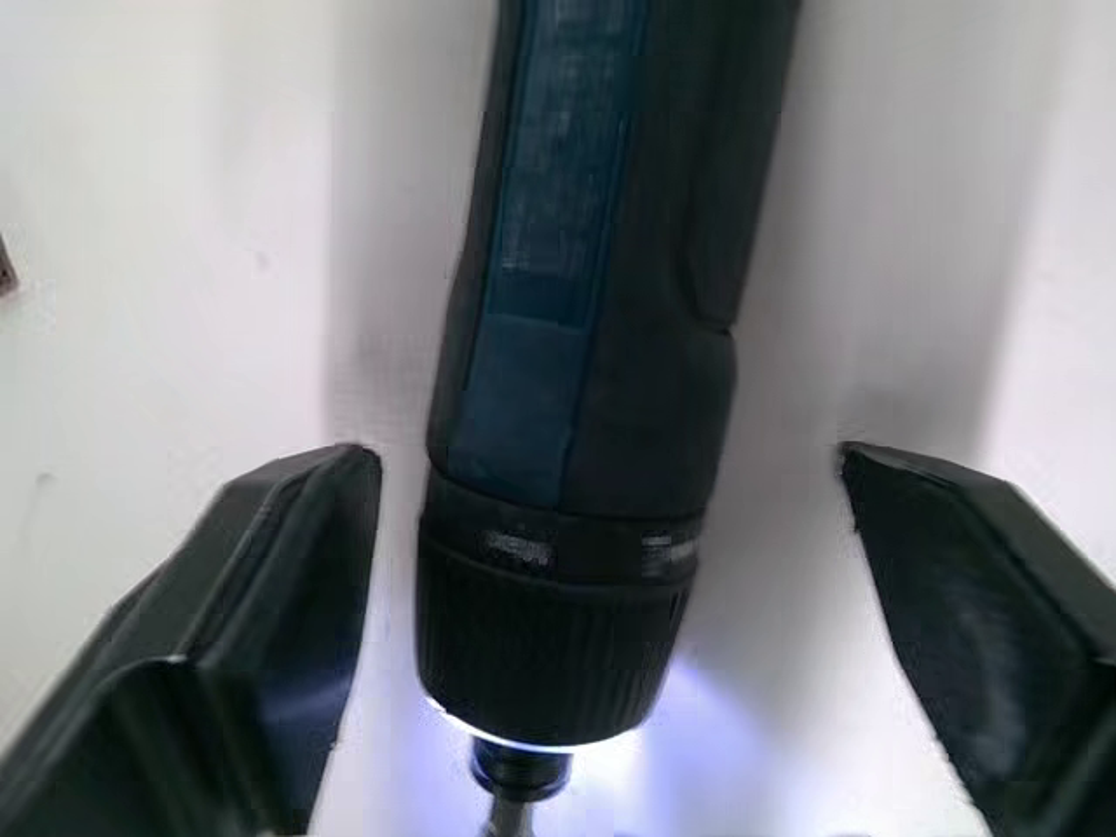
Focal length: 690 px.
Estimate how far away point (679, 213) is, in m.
0.077
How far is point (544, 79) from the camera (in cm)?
7.6
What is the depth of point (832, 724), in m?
0.104
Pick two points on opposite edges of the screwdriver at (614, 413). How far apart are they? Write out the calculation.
Physical size ≈ 3.8 cm
Edges: (435, 382), (724, 432)
Size in pixels = sqrt((724 - 435)^2 + (432 - 382)^2) = 293 px
